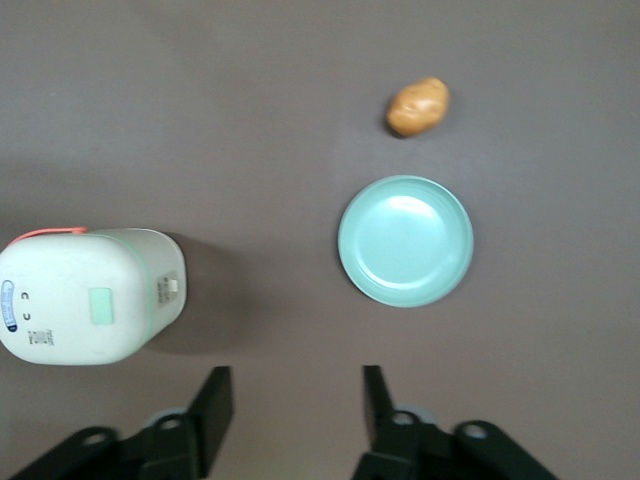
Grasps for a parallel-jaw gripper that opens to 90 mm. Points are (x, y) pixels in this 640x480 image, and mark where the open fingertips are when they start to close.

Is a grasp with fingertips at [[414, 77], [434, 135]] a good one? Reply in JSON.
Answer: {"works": true}

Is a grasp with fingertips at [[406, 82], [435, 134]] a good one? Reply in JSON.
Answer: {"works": true}

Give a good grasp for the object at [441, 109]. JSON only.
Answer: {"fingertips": [[403, 83], [431, 136]]}

